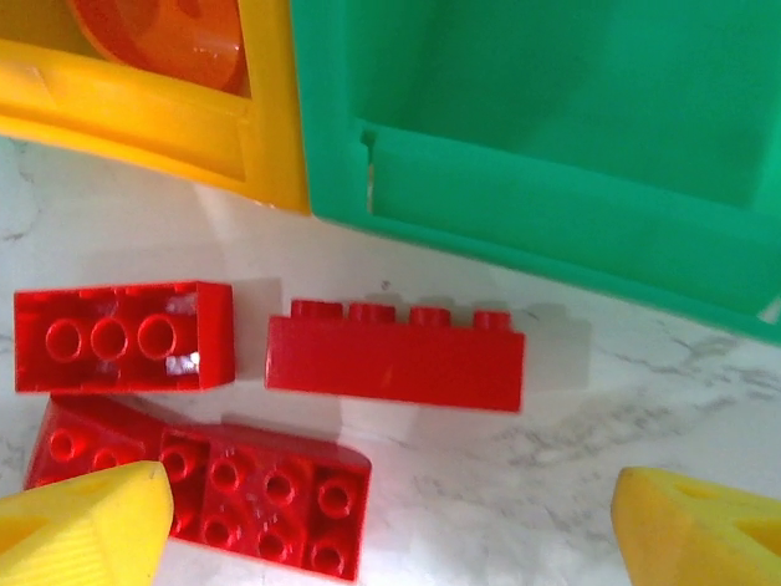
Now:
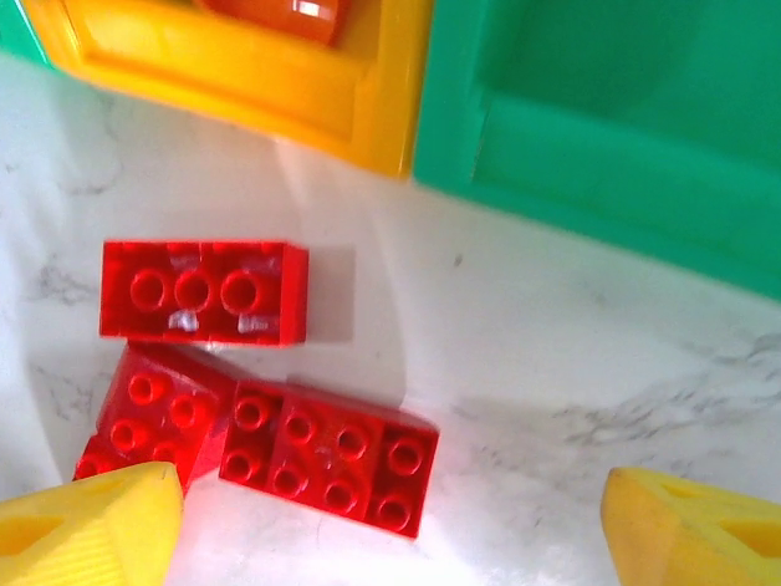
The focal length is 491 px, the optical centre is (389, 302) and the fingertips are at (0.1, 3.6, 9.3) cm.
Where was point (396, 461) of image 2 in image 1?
[327, 502]
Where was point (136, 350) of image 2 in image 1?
[58, 403]
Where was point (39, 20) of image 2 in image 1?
out of view
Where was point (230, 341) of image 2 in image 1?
[150, 388]
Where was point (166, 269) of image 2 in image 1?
[80, 317]
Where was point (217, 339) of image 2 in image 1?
[137, 386]
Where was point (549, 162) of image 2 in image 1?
[443, 191]
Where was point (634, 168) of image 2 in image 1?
[530, 194]
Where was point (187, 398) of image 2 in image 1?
[109, 452]
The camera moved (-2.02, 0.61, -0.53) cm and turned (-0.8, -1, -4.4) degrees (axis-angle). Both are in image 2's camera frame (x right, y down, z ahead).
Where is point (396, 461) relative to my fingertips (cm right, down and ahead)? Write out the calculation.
In image 1: (327, 502)
Lens distortion: small
With the camera's turn undone = (327, 502) rotated by (0.8, 1, 4.4) degrees = (321, 489)
Parallax in x = 321 - 396 = -75 px
Pixels from centre = 321 - 389 = -68 px
Depth = (focal length · move right - pixels from centre · move ahead) / parallax = (491 · (-2.02) - (-68) · (-0.53)) / (-75) = (-991.82 - 36.04) / (-75) = -1027.86 / (-75) = 13.7 cm
Right of the camera = (x - centre x) · depth / focal length = (396 - 389) · 13.7 / 491 = 0.2 cm
Down from the camera = (y - centre y) · depth / focal length = (461 - 302) · 13.7 / 491 = 4.4 cm
Offset = (right, down, depth) - fingertips = (0.2, 4.4, 13.7) - (0.1, 3.6, 9.3) = (0.1, 0.8, 4.4) cm
Between the fingers? no
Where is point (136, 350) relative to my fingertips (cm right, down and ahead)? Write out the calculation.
In image 1: (58, 403)
Lens distortion: small
With the camera's turn undone = (58, 403) rotated by (0.8, 1, 4.4) degrees = (65, 370)
Parallax in x = 65 - 136 = -71 px
Pixels from centre = 65 - 389 = -324 px
Depth = (focal length · move right - pixels from centre · move ahead) / parallax = (491 · (-2.02) - (-324) · (-0.53)) / (-71) = (-991.82 - 171.72) / (-71) = -1163.54 / (-71) = 16.4 cm
Right of the camera = (x - centre x) · depth / focal length = (136 - 389) · 16.4 / 491 = -8.5 cm
Down from the camera = (y - centre y) · depth / focal length = (350 - 302) · 16.4 / 491 = 1.6 cm
Offset = (right, down, depth) - fingertips = (-8.5, 1.6, 16.4) - (0.1, 3.6, 9.3) = (-8.6, -2.0, 7.1) cm
Between the fingers? no
